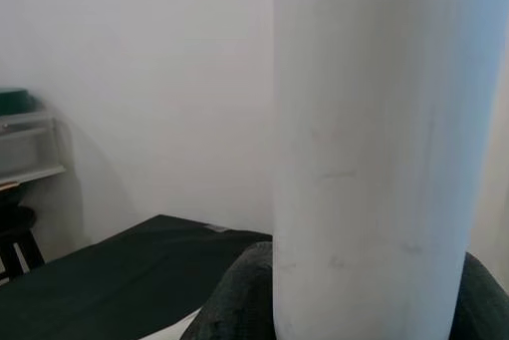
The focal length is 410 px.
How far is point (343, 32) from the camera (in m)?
0.05
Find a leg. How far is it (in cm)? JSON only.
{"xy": [372, 202], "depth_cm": 5.4}
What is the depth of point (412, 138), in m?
0.05
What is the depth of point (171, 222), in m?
0.89
